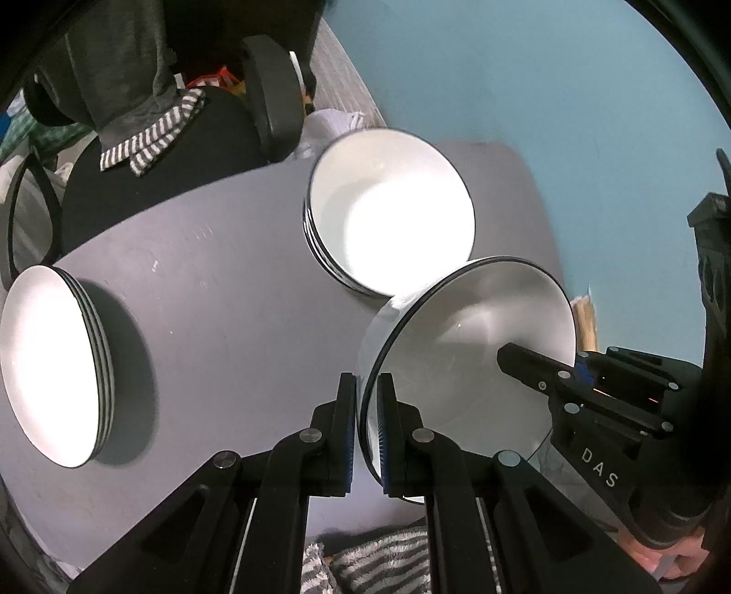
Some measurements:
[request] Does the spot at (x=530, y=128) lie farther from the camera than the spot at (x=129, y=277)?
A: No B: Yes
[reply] B: Yes
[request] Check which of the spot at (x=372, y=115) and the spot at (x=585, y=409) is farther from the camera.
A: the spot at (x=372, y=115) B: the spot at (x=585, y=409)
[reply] A: the spot at (x=372, y=115)
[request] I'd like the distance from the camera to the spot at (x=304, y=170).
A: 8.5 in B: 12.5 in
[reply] A: 8.5 in
